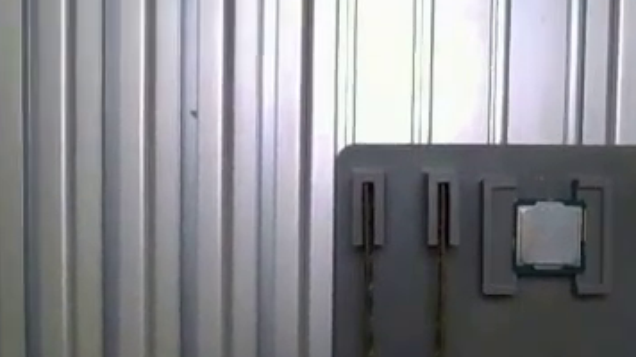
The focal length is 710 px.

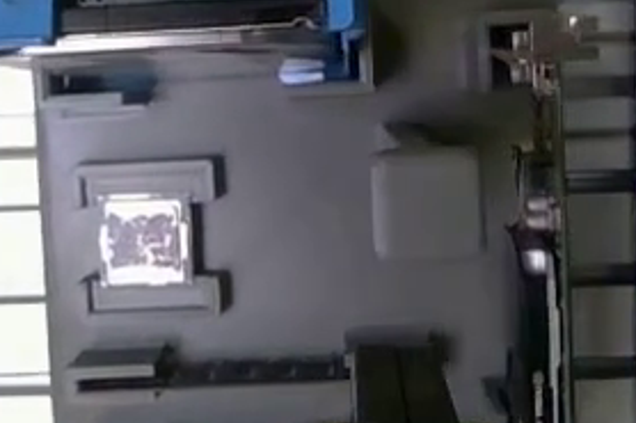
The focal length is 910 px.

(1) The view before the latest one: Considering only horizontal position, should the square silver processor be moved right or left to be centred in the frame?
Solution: Left.
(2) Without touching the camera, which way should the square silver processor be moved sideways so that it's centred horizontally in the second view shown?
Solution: Right.
